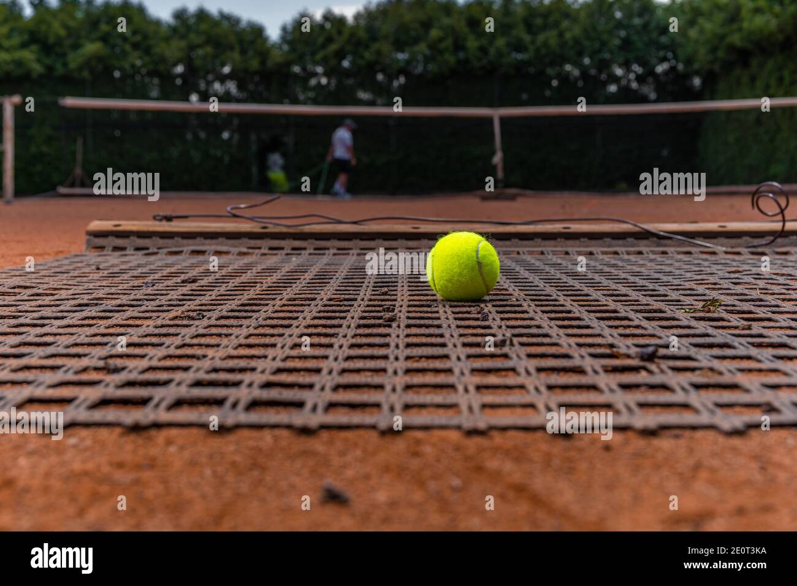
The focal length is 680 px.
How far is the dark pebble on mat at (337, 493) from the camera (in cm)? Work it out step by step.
Edge pixels: (321, 493), (349, 497)
True size ≈ 4.7 cm
Size in the image = √((349 - 321)² + (497 - 493)²) = 28 px
Distance = focal length × true size / size in the image = 680 × 4.7 / 28 = 114.1 cm
